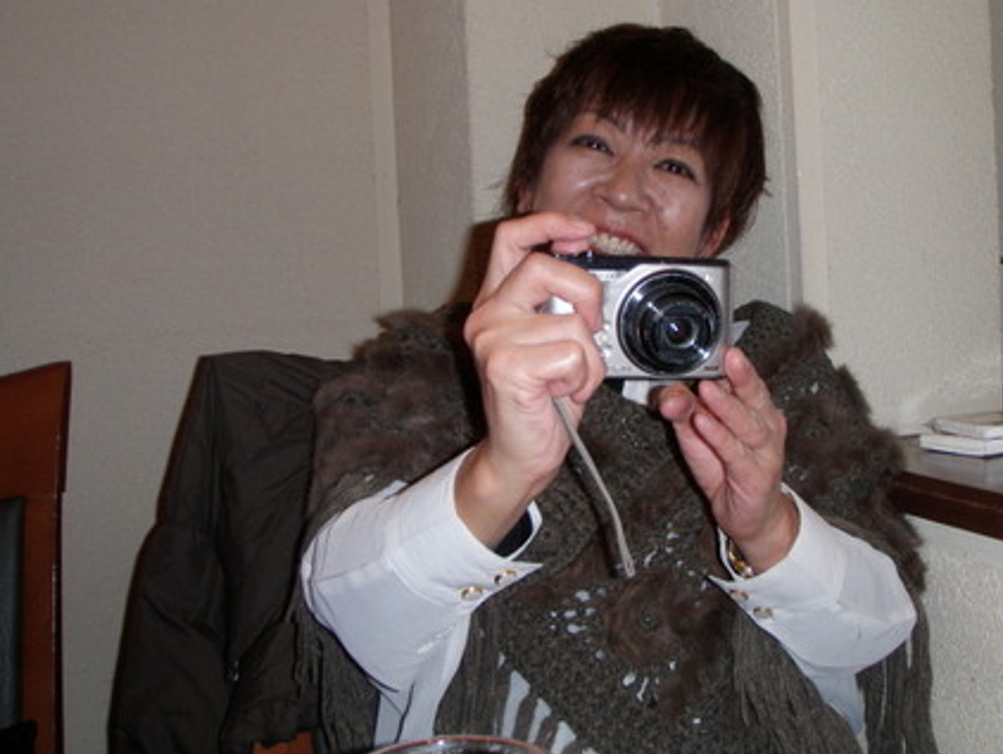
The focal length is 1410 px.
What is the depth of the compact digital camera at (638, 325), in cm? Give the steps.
Opposite edges: (565, 261), (727, 261)
Actual span ≈ 8.4 cm
Apparent span = 727 - 565 = 162 px
Depth = focal length · actual span / apparent span = 1410 · 8.4 / 162 = 73.1 cm
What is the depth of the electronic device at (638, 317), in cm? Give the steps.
Opposite edges: (565, 261), (727, 261)
Actual span ≈ 8.4 cm
Apparent span = 727 - 565 = 162 px
Depth = focal length · actual span / apparent span = 1410 · 8.4 / 162 = 73.1 cm
